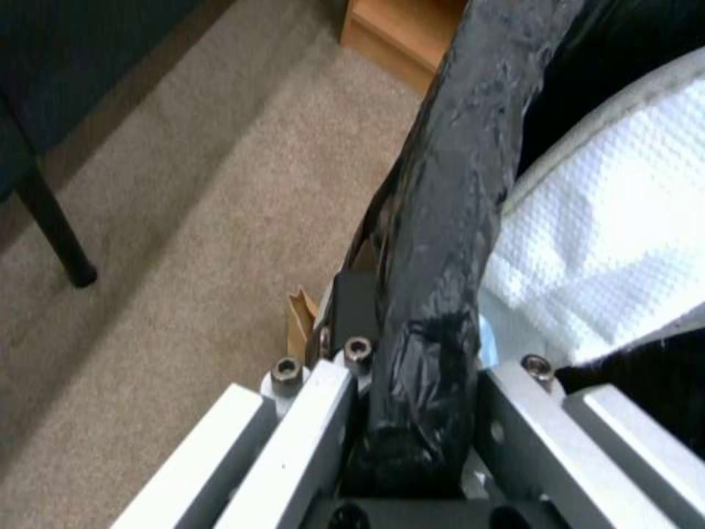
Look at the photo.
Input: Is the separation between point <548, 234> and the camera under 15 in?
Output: Yes.
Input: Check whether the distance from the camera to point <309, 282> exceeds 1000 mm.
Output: No.
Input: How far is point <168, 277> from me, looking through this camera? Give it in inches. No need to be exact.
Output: About 20 in.
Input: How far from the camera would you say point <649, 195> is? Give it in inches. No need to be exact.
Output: About 6 in.
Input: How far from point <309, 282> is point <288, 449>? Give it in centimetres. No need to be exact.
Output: About 49 cm.
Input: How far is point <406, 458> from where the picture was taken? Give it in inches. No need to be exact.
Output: About 3 in.
